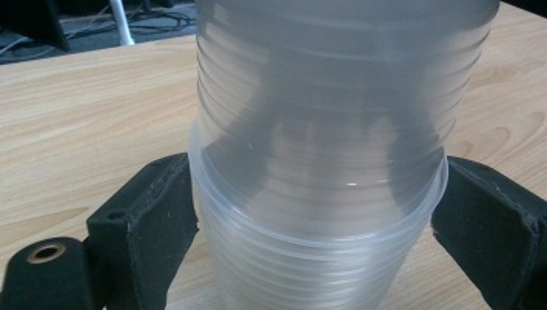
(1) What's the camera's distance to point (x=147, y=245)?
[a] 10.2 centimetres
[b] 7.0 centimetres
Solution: b
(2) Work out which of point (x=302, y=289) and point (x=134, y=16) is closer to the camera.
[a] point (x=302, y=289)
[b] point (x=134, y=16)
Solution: a
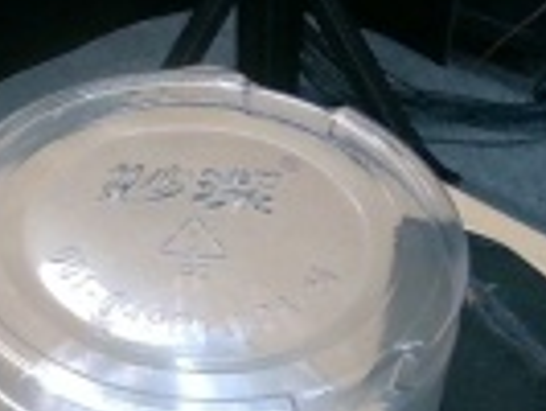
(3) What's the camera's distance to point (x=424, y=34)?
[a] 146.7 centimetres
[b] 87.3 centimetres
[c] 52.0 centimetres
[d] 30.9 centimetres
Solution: a
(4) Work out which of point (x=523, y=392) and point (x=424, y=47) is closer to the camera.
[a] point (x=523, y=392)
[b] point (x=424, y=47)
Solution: a
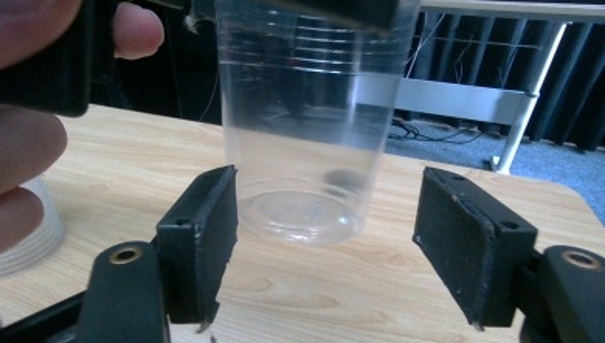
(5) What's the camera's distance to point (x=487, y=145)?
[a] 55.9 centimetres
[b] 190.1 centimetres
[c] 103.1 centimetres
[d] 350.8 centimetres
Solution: b
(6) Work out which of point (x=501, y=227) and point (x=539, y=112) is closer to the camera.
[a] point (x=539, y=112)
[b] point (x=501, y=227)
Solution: b
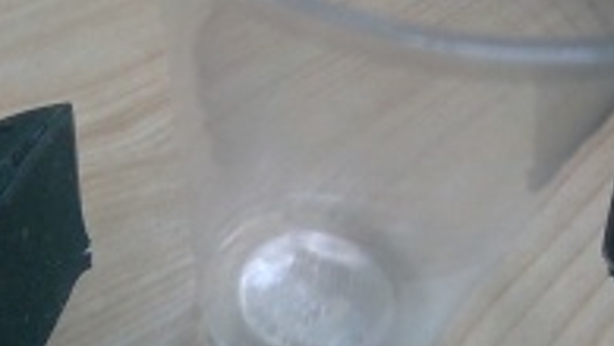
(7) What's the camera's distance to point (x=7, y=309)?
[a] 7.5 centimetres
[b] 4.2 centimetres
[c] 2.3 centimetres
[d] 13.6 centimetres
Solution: a
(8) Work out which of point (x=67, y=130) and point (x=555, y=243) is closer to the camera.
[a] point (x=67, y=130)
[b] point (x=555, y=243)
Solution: a
